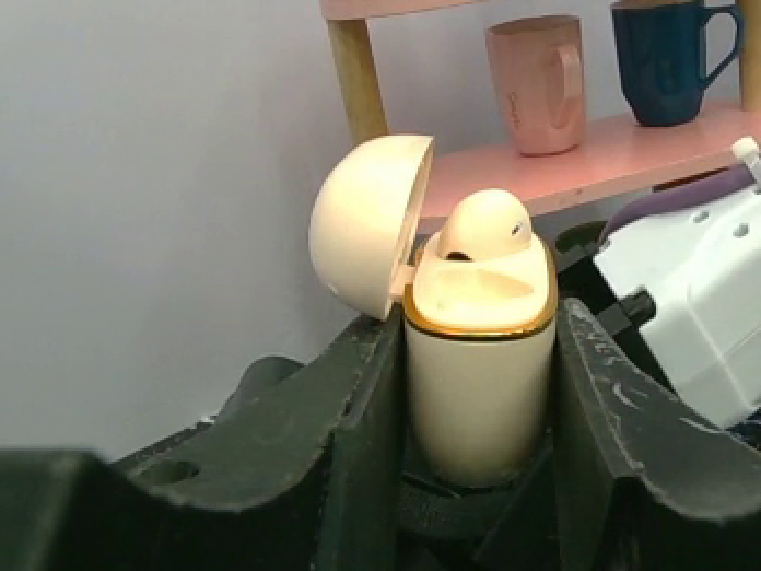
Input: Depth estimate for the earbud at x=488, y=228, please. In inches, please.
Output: 5.1 in.
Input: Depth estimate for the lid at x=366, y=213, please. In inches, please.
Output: 4.7 in.
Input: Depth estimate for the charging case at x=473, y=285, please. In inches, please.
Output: 4.8 in.
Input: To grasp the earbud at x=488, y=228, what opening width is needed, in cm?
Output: 1.4 cm.
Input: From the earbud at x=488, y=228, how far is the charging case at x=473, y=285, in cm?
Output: 1.1 cm.
